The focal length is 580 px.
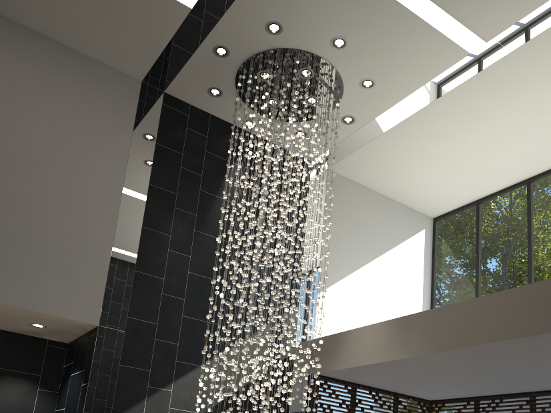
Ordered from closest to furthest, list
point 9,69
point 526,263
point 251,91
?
point 9,69 → point 251,91 → point 526,263

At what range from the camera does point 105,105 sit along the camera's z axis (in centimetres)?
720

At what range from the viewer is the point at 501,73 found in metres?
6.91

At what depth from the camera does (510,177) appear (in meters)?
8.70

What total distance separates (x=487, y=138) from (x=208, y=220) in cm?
379

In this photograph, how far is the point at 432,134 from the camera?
7.99 meters

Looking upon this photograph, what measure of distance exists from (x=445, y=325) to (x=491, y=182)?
143 inches

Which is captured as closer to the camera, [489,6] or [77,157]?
[489,6]

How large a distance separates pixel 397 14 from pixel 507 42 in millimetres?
1205

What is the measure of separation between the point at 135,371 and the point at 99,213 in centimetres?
184

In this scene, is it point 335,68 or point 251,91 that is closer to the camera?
point 335,68

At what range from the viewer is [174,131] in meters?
7.63

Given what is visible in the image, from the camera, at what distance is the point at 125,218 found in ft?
22.4

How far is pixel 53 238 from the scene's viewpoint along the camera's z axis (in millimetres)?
6262

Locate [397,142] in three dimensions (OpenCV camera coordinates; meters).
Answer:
(1.64, -0.83, 8.21)

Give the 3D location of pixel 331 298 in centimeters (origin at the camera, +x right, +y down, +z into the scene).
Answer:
(81, 130, 817)

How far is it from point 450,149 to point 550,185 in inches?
60.1

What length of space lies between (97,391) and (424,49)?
5.07 metres

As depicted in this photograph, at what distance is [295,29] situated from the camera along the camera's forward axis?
21.8 feet

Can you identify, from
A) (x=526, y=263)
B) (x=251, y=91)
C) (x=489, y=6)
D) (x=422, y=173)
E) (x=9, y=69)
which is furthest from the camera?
(x=422, y=173)

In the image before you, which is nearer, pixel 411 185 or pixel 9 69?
pixel 9 69

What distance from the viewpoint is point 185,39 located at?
693 centimetres

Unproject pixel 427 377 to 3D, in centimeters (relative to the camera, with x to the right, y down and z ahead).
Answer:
(192, 211, 698)
